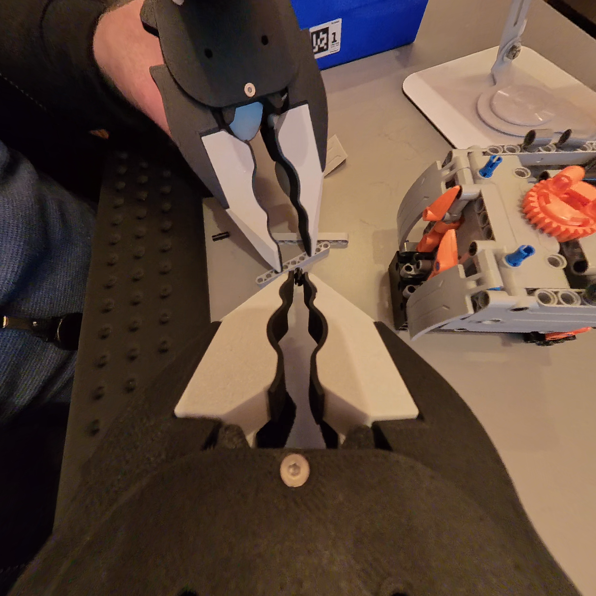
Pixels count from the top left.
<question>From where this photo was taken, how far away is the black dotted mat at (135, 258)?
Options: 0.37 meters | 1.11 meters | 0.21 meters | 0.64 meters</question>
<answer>0.21 meters</answer>
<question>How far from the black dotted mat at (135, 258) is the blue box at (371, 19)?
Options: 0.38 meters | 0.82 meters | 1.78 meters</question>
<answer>0.38 meters</answer>
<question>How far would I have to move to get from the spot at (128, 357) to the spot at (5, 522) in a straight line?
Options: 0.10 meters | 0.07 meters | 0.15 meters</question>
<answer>0.10 meters</answer>
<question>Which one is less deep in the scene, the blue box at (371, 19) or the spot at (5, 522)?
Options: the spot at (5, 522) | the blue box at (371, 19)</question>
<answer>the spot at (5, 522)</answer>
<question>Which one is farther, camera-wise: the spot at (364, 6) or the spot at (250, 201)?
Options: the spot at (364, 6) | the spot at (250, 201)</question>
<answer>the spot at (364, 6)</answer>
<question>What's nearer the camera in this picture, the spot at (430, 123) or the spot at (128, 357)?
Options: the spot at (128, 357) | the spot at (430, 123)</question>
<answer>the spot at (128, 357)</answer>
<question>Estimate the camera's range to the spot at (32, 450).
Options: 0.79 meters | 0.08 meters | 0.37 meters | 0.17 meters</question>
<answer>0.17 meters</answer>
